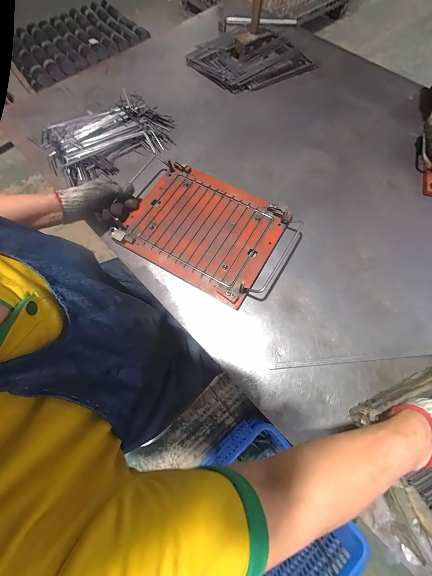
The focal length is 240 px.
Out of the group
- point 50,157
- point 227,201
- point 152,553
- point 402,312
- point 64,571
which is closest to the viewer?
point 64,571

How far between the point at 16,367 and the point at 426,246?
66.9 cm

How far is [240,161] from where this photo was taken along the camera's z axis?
60.2 centimetres

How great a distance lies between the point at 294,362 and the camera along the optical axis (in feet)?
1.373

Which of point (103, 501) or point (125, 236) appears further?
point (125, 236)

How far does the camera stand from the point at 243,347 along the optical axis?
1.458 feet

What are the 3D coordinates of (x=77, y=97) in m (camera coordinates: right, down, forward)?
(-0.405, -0.558, 0.716)

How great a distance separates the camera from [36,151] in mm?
638

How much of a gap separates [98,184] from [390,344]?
0.617m

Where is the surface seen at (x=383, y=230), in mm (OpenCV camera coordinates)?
(350, -120, 510)

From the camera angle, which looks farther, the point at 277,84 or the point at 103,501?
the point at 277,84

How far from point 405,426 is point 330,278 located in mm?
272

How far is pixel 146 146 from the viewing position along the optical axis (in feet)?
2.024

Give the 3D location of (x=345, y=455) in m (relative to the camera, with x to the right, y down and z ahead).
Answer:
(0.127, 0.165, 0.241)

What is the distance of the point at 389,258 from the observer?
49.1cm

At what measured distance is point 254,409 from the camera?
39.56 inches

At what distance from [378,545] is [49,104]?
5.799 feet

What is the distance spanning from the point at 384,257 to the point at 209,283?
354 millimetres

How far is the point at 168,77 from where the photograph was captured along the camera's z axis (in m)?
0.748

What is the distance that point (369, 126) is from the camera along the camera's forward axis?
66.8 cm

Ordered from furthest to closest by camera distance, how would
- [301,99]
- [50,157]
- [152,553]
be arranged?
1. [301,99]
2. [50,157]
3. [152,553]

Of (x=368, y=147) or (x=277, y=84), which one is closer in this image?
(x=368, y=147)

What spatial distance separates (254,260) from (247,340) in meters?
0.159
